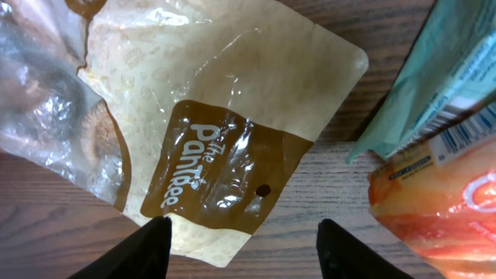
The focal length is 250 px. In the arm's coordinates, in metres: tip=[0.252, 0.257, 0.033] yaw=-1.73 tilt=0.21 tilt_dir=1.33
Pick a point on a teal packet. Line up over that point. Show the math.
Teal packet: pixel (445, 84)
Spot straight below the gripper: (260, 181)
Gap right in the image ≈ 0.059 m
Gap up in the image ≈ 0.055 m
Image right, in the arm's axes = (cos(yaw), sin(yaw)) = (cos(-1.73), sin(-1.73)) = (-0.159, -0.987)
Image up, in the arm's axes = (-sin(yaw), cos(yaw)) = (0.987, -0.159)
Move = gap right · image right + gap up · image up = 0.059 · (-0.159, -0.987) + 0.055 · (0.987, -0.159) = (0.045, -0.067) m
Goal = tip + move = (0.252, 0.257) + (0.045, -0.067) = (0.297, 0.190) m
Length of the move = √(0.045² + (-0.067)²) = 0.081 m
Lined up before moving (within 0.02 m)? 0.081 ≥ 0.02, so no
